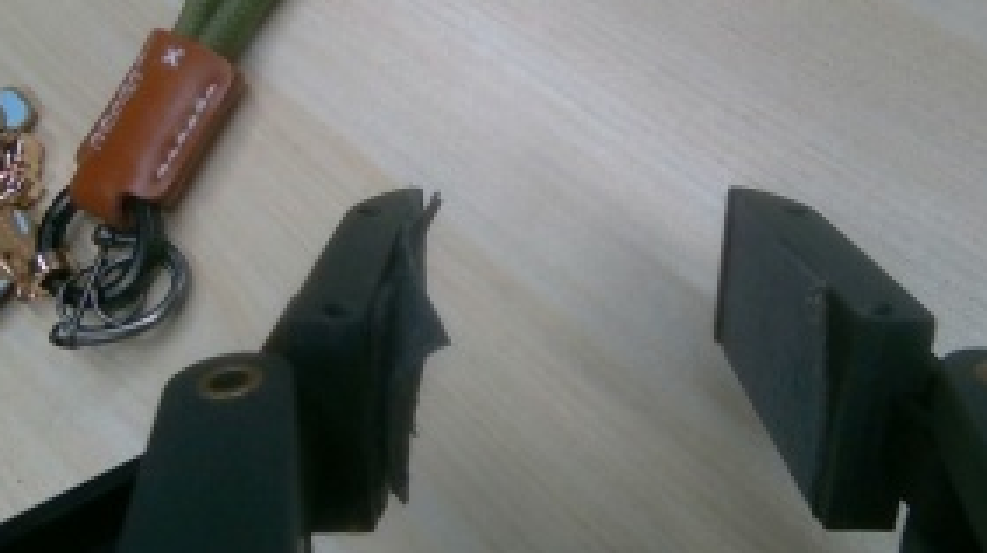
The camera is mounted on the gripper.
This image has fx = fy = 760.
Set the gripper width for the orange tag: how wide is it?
Around 21 mm across.
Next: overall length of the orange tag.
Estimated 40 mm.
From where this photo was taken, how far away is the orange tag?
The camera is 151 mm from the orange tag.
